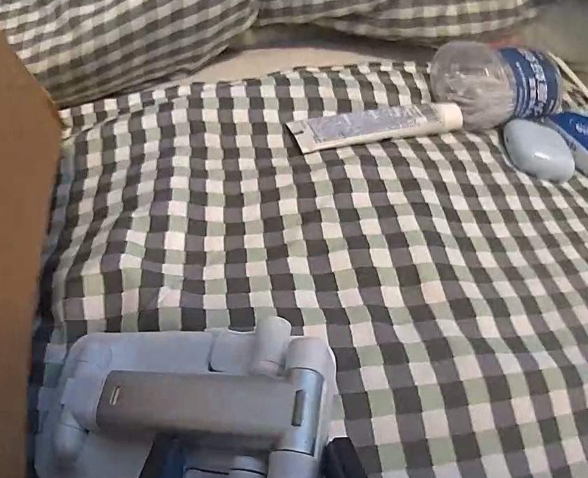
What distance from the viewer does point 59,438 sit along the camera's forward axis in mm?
118

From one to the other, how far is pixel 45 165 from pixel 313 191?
0.429 ft

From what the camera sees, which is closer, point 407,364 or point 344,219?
point 407,364

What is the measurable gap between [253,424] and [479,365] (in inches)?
3.84

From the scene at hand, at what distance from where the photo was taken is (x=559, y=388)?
147mm

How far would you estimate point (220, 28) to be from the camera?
31.9 centimetres

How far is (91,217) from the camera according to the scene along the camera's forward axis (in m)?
0.21

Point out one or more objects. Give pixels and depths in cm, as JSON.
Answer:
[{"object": "bed", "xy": [480, 421], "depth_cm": 13.9}]

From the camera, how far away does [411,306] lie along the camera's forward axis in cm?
17.6

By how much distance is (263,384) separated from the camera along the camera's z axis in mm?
115

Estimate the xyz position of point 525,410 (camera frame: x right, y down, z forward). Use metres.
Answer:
(0.091, 0.060, 0.141)

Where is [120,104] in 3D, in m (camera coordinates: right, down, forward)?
(-0.124, -0.106, 0.296)

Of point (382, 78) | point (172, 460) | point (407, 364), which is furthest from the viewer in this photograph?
point (382, 78)

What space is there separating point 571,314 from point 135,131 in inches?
10.40

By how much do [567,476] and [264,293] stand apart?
0.470 feet

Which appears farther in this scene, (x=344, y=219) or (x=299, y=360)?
(x=344, y=219)

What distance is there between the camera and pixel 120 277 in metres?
0.18

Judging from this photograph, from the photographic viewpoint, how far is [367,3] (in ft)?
1.04
